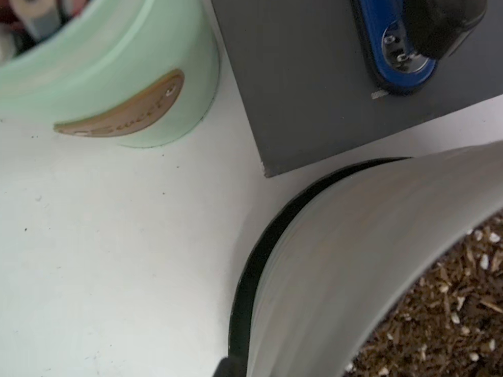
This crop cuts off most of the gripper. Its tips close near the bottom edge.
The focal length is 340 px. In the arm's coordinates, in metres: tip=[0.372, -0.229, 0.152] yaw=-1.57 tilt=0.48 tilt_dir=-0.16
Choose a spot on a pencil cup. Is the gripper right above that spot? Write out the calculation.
Pencil cup: pixel (117, 52)
Spot straight below the gripper: (273, 374)
Offset right in the image ~ -0.045 m
Offset up in the image ~ 0.085 m
Image right, in the arm's axes = (cos(yaw), sin(yaw)) = (cos(-1.57), sin(-1.57)) = (0.001, -1.000)
Image up, in the arm's axes = (-sin(yaw), cos(yaw)) = (1.000, 0.001)
Move = offset right * image right + offset up * image up = -0.045 * (0.001, -1.000) + 0.085 * (1.000, 0.001) = (0.085, 0.045) m
Goal = tip + move = (0.372, -0.229) + (0.085, 0.045) = (0.457, -0.184) m
Length of the move = sqrt(0.085**2 + 0.045**2) = 0.096 m
Lined up (within 0.02 m)? 0.096 >= 0.02, so no
